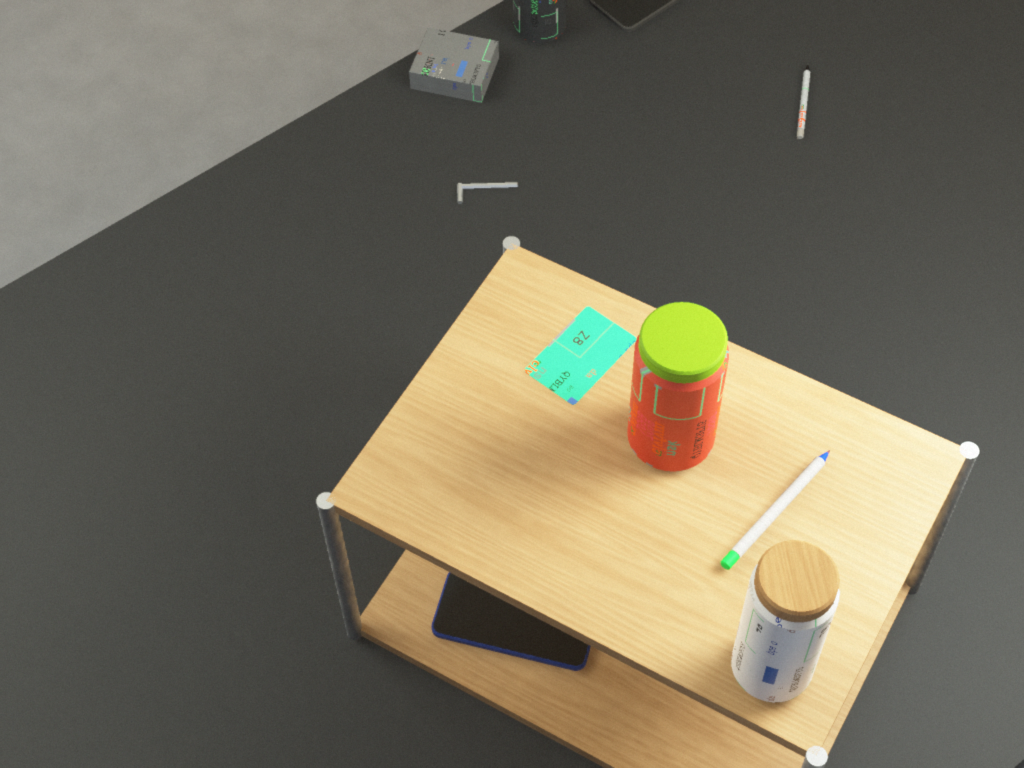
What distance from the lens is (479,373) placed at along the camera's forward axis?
139.2cm

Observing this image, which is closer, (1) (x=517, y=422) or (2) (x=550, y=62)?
(1) (x=517, y=422)

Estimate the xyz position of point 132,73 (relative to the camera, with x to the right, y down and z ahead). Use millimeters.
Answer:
(-651, -533, 2886)

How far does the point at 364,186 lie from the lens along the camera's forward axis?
1.823 meters

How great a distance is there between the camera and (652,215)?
1796 millimetres

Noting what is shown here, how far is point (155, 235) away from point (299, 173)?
0.170 m

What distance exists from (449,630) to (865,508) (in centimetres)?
40.7

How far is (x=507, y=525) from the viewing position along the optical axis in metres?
1.315

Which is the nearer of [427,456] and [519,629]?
[427,456]

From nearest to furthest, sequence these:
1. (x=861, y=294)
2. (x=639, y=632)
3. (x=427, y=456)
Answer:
(x=639, y=632) → (x=427, y=456) → (x=861, y=294)

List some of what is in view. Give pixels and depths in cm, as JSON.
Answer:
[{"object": "pen", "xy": [803, 103], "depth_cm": 186.9}, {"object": "box", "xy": [454, 65], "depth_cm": 187.8}]

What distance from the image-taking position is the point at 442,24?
2938mm

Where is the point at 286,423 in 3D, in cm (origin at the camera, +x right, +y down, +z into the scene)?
(-22.3, 3.9, 166.2)

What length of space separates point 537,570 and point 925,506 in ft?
1.015

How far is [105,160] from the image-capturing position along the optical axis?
9.125 feet

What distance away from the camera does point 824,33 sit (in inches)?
76.23

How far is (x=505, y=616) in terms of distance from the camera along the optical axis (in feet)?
4.997

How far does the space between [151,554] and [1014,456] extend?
833 millimetres
